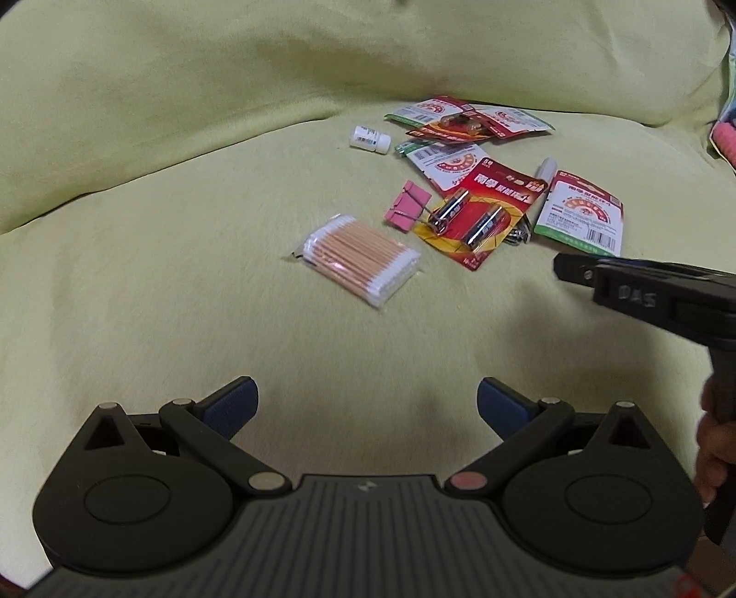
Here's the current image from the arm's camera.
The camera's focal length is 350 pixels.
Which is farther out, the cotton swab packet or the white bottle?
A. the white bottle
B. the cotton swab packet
A
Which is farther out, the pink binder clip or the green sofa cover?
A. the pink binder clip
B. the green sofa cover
A
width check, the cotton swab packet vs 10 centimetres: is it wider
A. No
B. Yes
A
